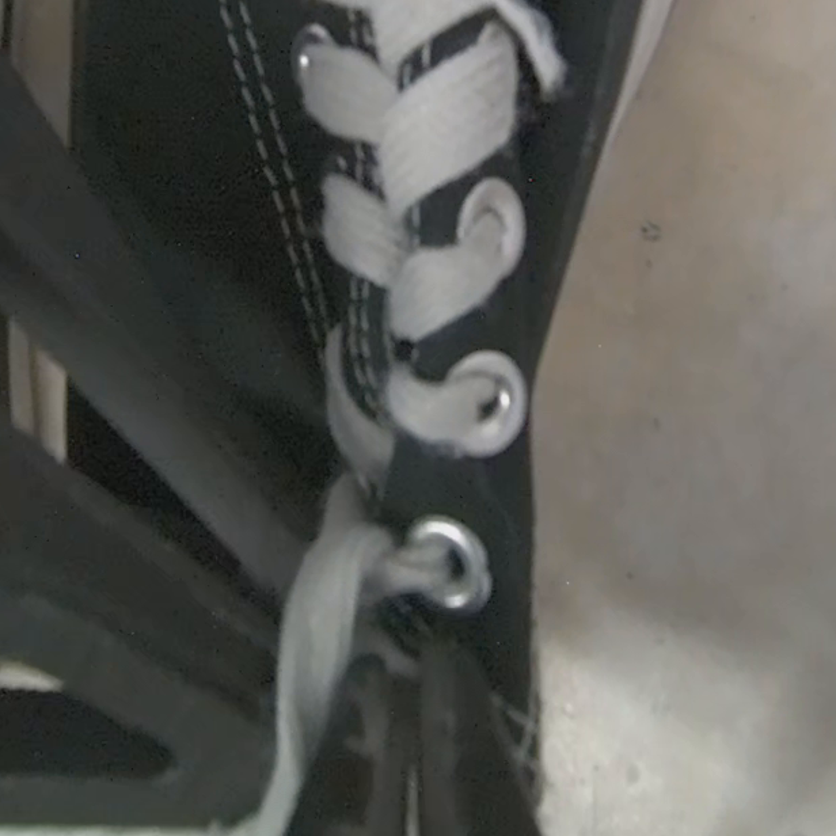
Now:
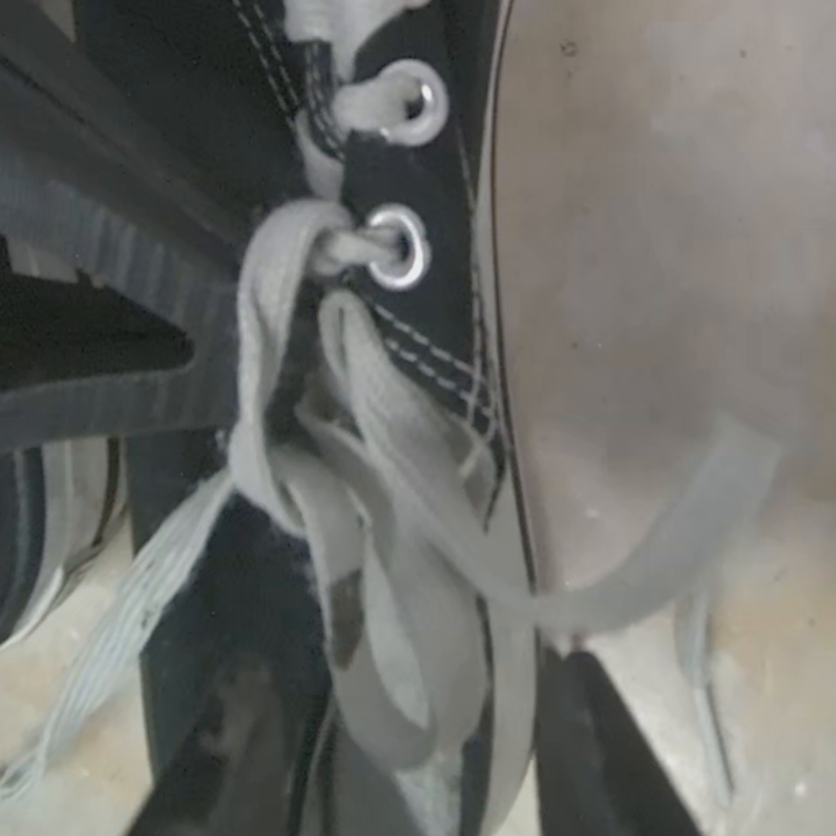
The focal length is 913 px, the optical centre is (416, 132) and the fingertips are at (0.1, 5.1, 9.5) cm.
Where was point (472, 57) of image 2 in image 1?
[547, 288]
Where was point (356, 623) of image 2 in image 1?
out of view
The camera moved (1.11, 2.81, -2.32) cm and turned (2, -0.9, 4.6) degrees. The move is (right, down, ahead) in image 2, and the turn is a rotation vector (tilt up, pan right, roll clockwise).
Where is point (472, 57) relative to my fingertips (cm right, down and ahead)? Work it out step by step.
Same point in image 1: (547, 288)
Lens distortion: small
With the camera's turn undone = (547, 288) rotated by (-2, 0.9, -4.6) degrees = (576, 310)
Parallax in y = 310 - 57 = 253 px
Pixels from centre = 310 - 132 = 178 px
Depth = (focal length * move down - pixels from centre * move ahead) / parallax = (913 * 2.81 - 178 * (-2.32)) / 253 = (2565.53 - (-412.96)) / 253 = 2978.49 / 253 = 11.8 cm
Right of the camera = (x - centre x) * depth / focal length = (472 - 416) * 11.8 / 913 = 0.7 cm
Down from the camera = (y - centre y) * depth / focal length = (57 - 132) * 11.8 / 913 = -1.0 cm
From the fingertips = (right, down, depth) - fingertips = (0.7, -1.0, 11.8) - (0.1, 5.1, 9.5) = (0.6, -6.1, 2.3) cm
Between the fingers? no
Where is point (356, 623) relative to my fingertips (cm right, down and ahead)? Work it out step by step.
Same point in image 1: out of view, so can't triangulate
Depth: about 10.3 cm
Right of the camera: about -0.7 cm
Down from the camera: about 5.2 cm
From the fingertips = (right, down, depth) - fingertips = (-0.7, 5.2, 10.3) - (0.1, 5.1, 9.5) = (-0.8, 0.1, 0.8) cm
Between the fingers? maybe
